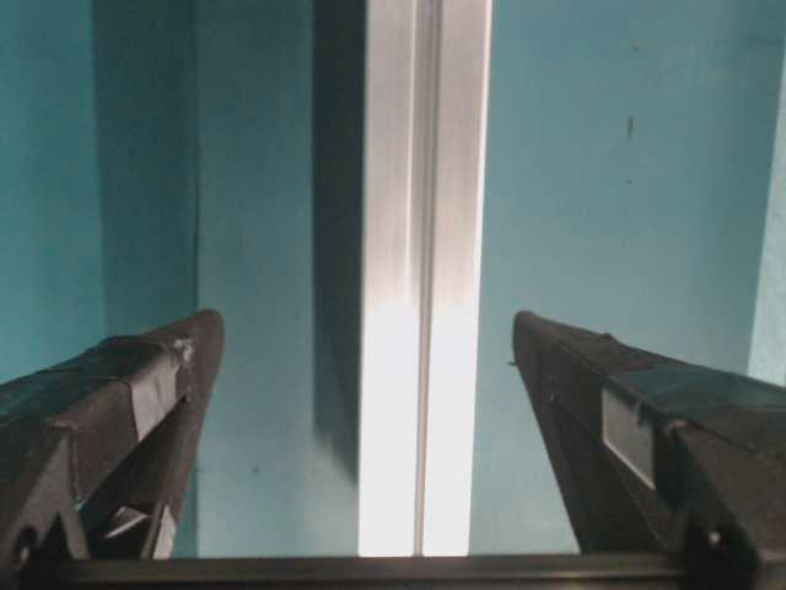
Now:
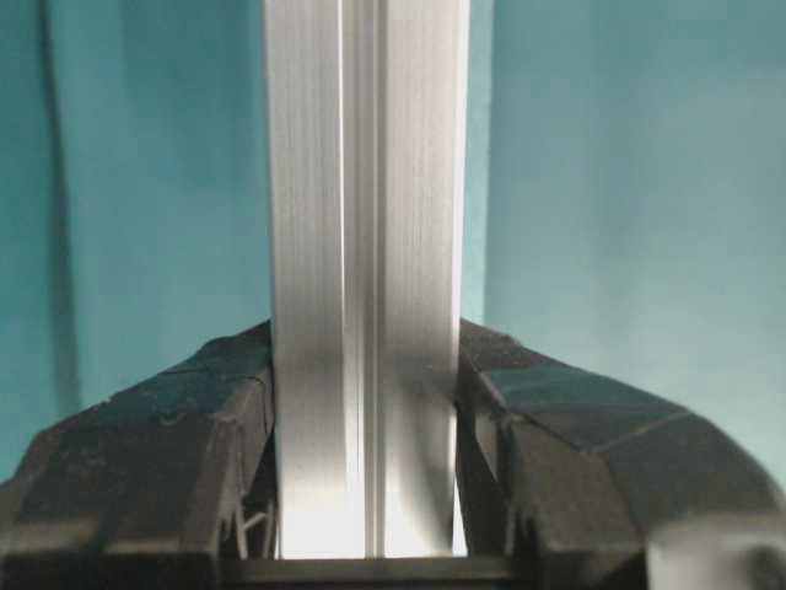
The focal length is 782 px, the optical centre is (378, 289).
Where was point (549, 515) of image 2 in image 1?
on the gripper
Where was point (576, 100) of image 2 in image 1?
out of view
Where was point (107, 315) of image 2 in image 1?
[245, 337]
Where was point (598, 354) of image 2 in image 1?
out of view
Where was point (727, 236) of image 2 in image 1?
out of view
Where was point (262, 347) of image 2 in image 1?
on the gripper
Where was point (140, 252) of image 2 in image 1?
[298, 251]
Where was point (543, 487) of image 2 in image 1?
on the gripper
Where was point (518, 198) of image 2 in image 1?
out of view
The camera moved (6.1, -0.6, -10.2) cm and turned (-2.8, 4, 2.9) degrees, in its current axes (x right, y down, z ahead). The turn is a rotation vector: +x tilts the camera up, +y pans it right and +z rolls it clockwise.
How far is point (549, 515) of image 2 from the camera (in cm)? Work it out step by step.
In image 1: it moves with the camera, so can't triangulate
Depth by eye ≈ 6.8 cm
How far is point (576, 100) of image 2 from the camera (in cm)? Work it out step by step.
In image 1: out of view, so can't triangulate
Depth by eye ≈ 31.7 cm
